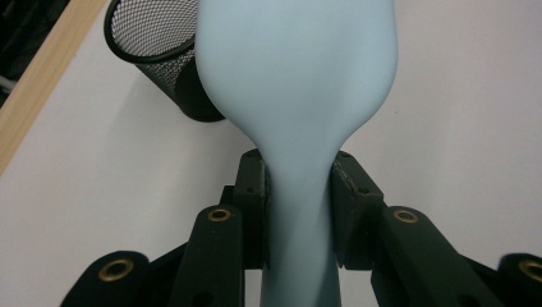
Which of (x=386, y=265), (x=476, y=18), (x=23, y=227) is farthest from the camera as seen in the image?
(x=23, y=227)

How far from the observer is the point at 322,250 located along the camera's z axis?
0.085m

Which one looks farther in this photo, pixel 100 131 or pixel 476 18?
pixel 100 131

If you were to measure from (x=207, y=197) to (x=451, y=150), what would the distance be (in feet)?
0.672

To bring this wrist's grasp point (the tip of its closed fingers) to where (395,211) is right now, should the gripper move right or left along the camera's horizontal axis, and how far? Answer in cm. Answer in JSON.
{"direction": "right", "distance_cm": 2.2}

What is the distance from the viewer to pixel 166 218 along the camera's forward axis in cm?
24.6

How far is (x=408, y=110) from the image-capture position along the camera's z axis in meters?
0.235

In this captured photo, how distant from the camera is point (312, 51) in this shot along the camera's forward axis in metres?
0.080

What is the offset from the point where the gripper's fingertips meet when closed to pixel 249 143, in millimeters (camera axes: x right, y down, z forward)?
(-29, -16, 139)

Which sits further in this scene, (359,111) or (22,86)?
(22,86)

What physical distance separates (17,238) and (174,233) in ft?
0.549

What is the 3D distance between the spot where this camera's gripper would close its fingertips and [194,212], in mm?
156

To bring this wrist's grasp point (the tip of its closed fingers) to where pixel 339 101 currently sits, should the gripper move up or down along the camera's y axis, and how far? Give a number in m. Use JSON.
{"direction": "up", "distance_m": 0.023}

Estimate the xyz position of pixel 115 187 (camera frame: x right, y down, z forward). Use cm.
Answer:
(-14.9, 3.3, 26.5)

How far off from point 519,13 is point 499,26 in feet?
0.066

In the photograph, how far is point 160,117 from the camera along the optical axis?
281 millimetres

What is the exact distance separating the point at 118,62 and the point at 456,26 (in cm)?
35.1

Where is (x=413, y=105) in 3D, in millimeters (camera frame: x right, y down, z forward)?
(122, -41, 236)

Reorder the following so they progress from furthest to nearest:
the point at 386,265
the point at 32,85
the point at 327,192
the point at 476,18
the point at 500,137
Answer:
the point at 32,85
the point at 476,18
the point at 500,137
the point at 327,192
the point at 386,265

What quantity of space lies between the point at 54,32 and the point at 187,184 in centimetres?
33.7

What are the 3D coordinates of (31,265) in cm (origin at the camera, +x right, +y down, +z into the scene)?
(-22.4, 10.4, 25.7)

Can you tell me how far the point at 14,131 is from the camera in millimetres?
344

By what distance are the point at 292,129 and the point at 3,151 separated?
1.366 ft

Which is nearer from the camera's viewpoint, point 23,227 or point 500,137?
point 500,137

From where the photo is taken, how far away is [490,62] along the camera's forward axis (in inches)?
9.25

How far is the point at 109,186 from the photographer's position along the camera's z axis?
0.267 meters

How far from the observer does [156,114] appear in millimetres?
283
